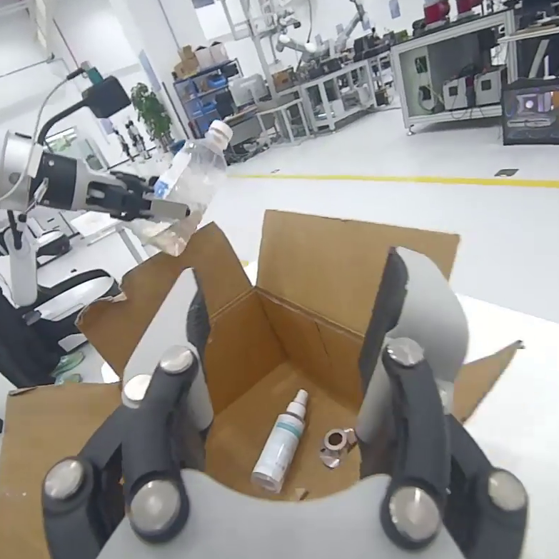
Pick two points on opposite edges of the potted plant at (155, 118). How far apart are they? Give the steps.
True size ≈ 134.8 cm
Edges: (137, 84), (169, 144)
Apparent size = √((169 − 137)² + (144 − 84)²) = 68 px
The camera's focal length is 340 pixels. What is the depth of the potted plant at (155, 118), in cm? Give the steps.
Distance from the camera = focal length × true size / apparent size = 340 × 134.8 / 68 = 674.0 cm
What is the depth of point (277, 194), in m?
3.48
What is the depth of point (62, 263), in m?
3.86
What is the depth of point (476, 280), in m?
1.52
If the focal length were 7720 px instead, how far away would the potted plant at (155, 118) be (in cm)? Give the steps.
Distance from the camera = focal length × true size / apparent size = 7720 × 134.8 / 68 = 15303.8 cm
